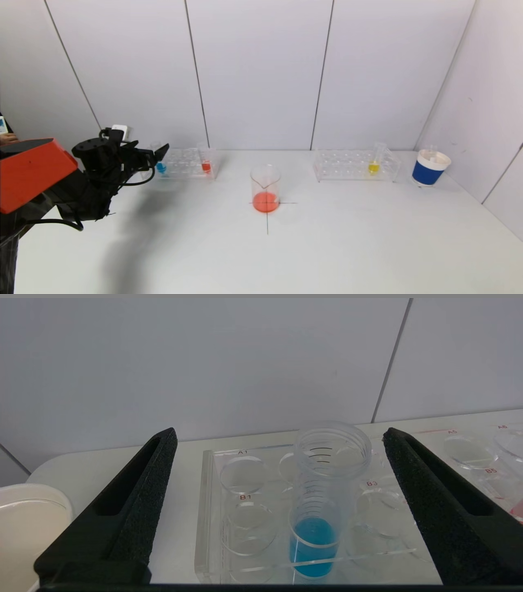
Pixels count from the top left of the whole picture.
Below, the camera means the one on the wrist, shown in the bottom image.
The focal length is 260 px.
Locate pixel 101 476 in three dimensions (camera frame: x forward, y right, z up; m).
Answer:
(0.268, -0.161, -0.034)

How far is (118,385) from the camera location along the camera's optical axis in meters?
0.242

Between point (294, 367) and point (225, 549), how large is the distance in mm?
167

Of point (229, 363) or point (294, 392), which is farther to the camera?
point (294, 392)

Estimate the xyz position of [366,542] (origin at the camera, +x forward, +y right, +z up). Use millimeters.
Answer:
(195, 80, -74)

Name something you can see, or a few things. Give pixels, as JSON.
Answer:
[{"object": "blue test tube", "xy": [314, 543]}]

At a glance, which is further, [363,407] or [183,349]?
[363,407]

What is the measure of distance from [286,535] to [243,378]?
0.146 meters

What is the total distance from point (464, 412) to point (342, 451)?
22.1 cm

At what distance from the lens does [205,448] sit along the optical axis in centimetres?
28.9

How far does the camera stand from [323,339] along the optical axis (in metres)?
0.230

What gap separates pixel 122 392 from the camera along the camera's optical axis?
0.247 meters

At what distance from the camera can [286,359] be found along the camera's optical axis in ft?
0.784

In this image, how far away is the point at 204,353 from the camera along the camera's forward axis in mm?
229

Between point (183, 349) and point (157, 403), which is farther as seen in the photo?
point (157, 403)

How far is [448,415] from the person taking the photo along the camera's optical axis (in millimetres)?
311

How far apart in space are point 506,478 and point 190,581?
250mm

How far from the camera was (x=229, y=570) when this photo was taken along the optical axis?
0.176 metres
